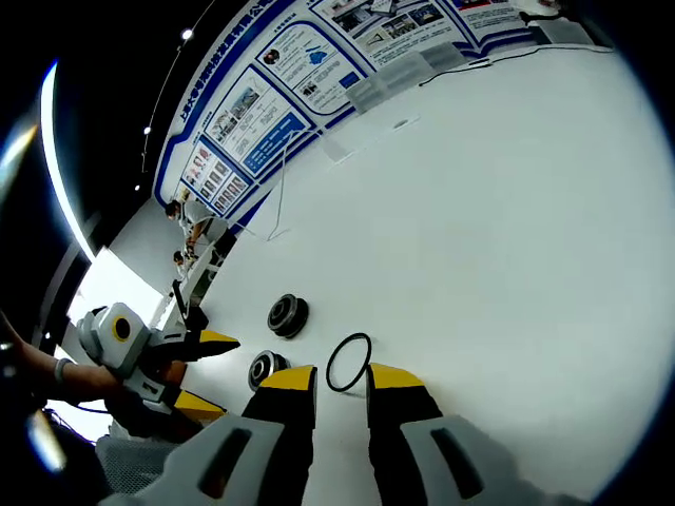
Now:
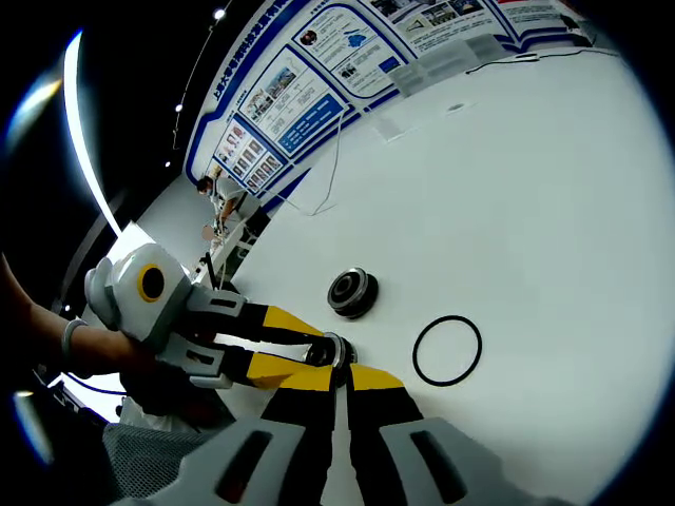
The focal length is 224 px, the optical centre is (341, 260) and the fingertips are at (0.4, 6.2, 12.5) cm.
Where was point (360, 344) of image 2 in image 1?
[292, 359]
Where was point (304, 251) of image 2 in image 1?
[257, 277]
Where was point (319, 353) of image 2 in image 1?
[258, 368]
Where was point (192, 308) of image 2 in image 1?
[152, 344]
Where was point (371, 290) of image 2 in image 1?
[301, 312]
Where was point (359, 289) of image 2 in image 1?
[289, 312]
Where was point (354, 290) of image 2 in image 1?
[286, 313]
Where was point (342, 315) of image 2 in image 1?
[279, 335]
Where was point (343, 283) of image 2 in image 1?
[278, 307]
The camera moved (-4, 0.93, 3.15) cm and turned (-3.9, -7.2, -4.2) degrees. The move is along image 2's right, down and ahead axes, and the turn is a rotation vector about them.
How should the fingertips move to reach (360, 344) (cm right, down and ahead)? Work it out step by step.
In image 1: (292, 359)
Lens distortion: too large to triangulate
Estimated depth ≈ 16.1 cm
Right of the camera ≈ 1.4 cm
Down from the camera ≈ 6.3 cm
Offset = (right, down, depth) − fingertips = (1.4, 6.3, 16.1) − (0.4, 6.2, 12.5) = (1.0, 0.1, 3.6) cm
Is that point where the fingertips would close? no
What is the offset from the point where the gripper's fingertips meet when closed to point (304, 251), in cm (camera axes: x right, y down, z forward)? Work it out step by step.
In image 1: (257, 277)
Lens distortion: too large to triangulate
Estimated depth ≈ 36.0 cm
Right of the camera ≈ -6.1 cm
Down from the camera ≈ -1.5 cm
Offset = (right, down, depth) − fingertips = (-6.1, -1.5, 36.0) − (0.4, 6.2, 12.5) = (-6.5, -7.7, 23.5) cm
Is that point where the fingertips would close? no
